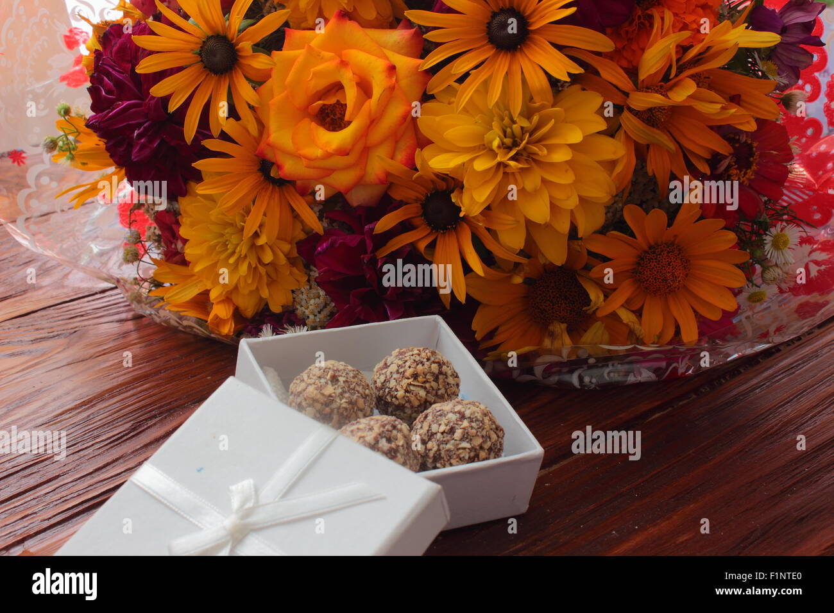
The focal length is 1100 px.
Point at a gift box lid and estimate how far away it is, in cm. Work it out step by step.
Location: (262, 490)
Endpoints: (75, 534), (442, 494)
Span in the image = sqrt((442 - 75)^2 + (534 - 494)^2) = 369 px
Physical span ≈ 11.0 cm
Distance = focal length * physical span / span in the image = 1100 * 11.0 / 369 = 32.8 cm
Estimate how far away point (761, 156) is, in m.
0.399
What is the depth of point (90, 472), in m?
0.398
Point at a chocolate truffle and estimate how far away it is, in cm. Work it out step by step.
Location: (457, 435)
Endpoints: (411, 438), (503, 430)
Span in the image = sqrt((503 - 411)^2 + (438 - 430)^2) = 92 px
Physical span ≈ 3.0 cm
Distance = focal length * physical span / span in the image = 1100 * 3.0 / 92 = 35.9 cm
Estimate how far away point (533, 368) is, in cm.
42.9
